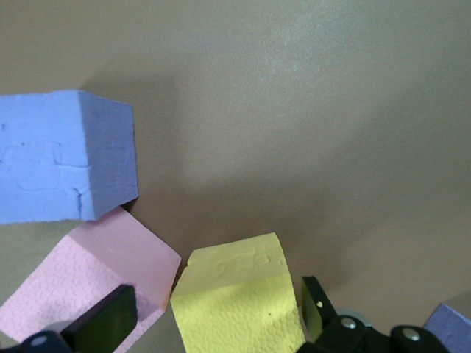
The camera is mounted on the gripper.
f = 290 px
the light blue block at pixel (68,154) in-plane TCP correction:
7.0 cm left, then 7.4 cm up
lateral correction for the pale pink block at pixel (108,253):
left
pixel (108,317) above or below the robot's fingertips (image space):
below
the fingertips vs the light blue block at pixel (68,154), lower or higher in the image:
lower
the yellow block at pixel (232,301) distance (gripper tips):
3.6 cm
